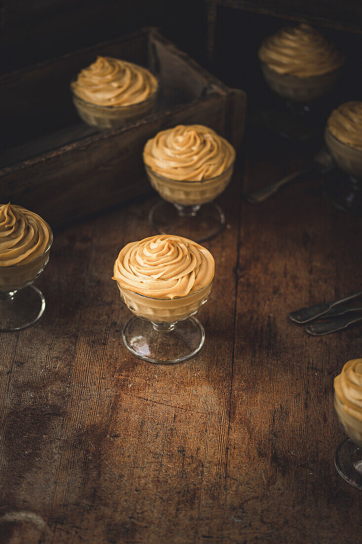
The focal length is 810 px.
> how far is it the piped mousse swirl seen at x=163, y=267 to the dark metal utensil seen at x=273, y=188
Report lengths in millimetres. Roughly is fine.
254 mm
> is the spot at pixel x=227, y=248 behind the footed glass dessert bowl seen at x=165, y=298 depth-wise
yep
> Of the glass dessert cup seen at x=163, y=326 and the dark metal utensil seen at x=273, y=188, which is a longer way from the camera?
the dark metal utensil
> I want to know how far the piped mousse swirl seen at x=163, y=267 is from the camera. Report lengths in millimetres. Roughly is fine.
649 mm
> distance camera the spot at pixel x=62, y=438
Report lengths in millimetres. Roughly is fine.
638 mm
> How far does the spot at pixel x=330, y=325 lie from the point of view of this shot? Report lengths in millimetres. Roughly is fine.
721 mm
